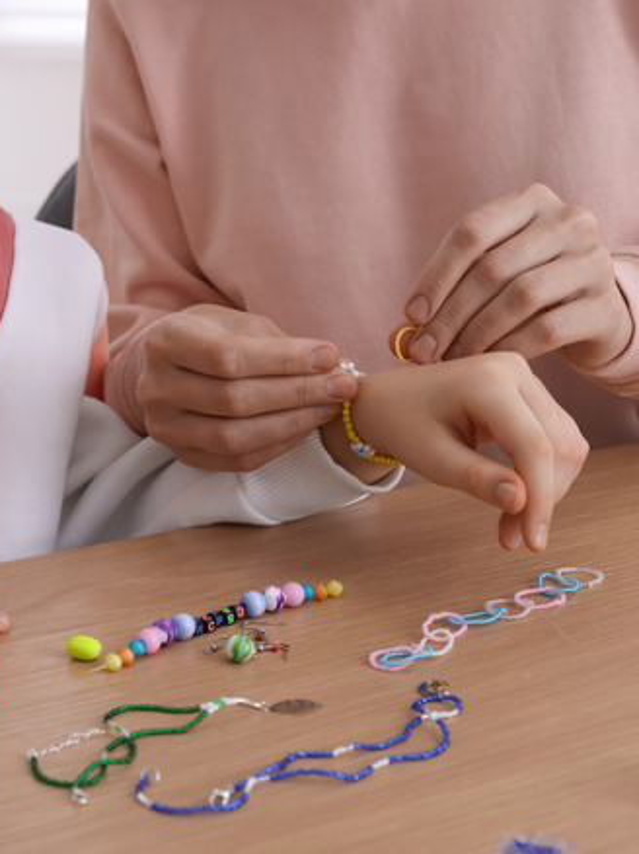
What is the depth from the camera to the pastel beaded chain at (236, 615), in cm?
87.7
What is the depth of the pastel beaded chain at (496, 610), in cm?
87.2
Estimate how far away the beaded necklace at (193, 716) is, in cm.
73.5
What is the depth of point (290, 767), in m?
0.69
